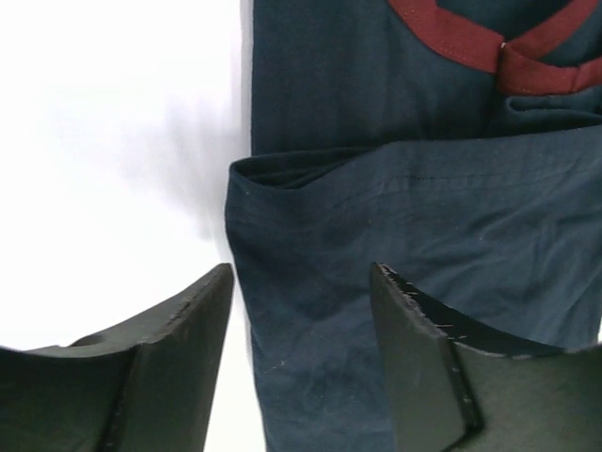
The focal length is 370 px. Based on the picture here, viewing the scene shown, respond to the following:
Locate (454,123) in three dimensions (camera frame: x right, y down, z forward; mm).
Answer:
(75, -51, 175)

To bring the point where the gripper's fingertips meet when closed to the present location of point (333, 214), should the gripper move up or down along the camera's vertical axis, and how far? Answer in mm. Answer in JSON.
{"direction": "up", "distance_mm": 24}

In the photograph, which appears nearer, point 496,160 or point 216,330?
point 216,330

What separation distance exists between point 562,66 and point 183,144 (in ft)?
0.61

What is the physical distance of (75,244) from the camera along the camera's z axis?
0.15 m

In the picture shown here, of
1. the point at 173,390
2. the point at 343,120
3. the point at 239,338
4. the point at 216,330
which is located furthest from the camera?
the point at 239,338

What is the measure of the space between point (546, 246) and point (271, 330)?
162 mm

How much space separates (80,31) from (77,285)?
100 mm

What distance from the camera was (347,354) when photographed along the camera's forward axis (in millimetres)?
192

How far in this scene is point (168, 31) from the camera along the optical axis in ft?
0.46

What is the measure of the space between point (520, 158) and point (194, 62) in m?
0.15

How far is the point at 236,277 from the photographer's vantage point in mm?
168

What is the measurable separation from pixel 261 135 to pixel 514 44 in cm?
12.8

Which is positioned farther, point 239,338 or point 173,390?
point 239,338

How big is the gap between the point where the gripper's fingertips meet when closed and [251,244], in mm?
23

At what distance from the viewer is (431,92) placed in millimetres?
163

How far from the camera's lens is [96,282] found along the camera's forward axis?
0.15 m

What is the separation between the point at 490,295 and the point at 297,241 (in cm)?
12.2

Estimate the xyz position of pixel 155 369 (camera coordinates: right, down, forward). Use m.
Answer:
(-0.029, 0.028, 0.072)

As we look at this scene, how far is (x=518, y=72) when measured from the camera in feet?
0.55

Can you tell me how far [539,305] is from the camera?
0.704 ft

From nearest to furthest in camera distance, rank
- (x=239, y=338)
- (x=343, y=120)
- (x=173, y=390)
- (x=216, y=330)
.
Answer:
(x=173, y=390) → (x=216, y=330) → (x=343, y=120) → (x=239, y=338)

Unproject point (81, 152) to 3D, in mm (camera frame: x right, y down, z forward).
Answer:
(-86, -30, 141)

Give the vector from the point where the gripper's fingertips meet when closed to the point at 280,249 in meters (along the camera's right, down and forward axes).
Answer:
(-0.007, -0.008, 0.013)

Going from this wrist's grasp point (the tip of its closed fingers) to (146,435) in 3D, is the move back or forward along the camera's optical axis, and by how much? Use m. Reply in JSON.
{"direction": "back", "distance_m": 0.078}

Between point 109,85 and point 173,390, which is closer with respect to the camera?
point 173,390

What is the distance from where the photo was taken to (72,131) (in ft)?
0.45
